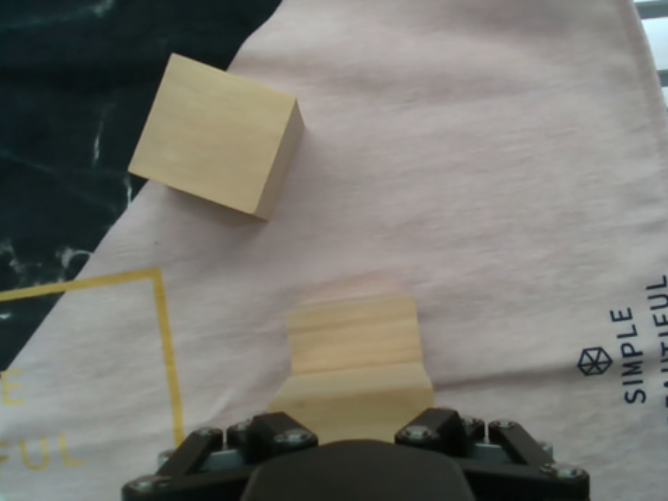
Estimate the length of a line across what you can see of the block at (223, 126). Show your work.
True size ≈ 5.7 cm
Endpoints: (199, 195), (241, 78)
Size in pixels = √((241 - 199)² + (195 - 78)²) = 124 px
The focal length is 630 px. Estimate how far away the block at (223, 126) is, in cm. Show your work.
Distance = focal length × true size / size in pixels = 630 × 5.7 / 124 = 29.0 cm
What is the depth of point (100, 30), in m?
0.348
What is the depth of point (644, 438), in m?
0.347
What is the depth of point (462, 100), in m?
0.352
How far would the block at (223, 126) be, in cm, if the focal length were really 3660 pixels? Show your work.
Distance = focal length × true size / size in pixels = 3660 × 5.7 / 124 = 168.2 cm
